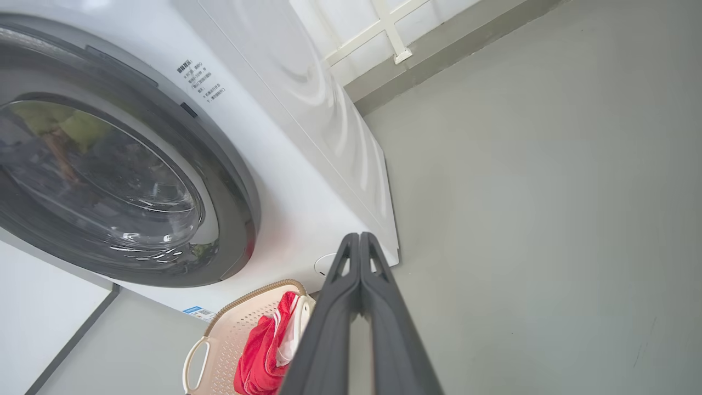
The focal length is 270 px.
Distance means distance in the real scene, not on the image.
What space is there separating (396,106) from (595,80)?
1.751ft

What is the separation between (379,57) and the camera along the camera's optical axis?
965 mm

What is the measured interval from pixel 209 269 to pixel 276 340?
165 mm

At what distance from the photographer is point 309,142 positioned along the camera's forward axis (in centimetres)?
37.1

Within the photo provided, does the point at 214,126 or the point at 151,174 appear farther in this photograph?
the point at 151,174

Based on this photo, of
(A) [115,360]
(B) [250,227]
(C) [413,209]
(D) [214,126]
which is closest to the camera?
(D) [214,126]

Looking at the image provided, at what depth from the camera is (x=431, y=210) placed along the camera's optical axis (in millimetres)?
570

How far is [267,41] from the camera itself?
1.212 ft

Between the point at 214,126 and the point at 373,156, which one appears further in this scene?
the point at 373,156

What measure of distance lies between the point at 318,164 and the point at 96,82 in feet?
0.80

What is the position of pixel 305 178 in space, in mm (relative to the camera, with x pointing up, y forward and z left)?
(26, 367, 64)

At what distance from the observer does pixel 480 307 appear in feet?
1.31

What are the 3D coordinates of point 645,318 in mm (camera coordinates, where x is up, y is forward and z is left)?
(-139, 291, -336)

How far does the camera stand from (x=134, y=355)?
0.89 m

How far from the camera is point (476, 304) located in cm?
40.6

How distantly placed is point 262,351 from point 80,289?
1.38m

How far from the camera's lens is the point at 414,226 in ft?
1.86

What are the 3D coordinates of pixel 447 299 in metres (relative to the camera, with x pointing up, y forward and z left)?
(-0.166, 0.435, -0.154)

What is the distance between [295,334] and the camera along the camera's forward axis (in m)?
0.45

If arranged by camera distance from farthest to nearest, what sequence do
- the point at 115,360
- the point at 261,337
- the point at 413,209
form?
the point at 115,360 > the point at 413,209 > the point at 261,337

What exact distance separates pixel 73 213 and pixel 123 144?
0.21m

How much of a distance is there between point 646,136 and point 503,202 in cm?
24.0

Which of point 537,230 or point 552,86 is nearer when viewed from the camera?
point 537,230
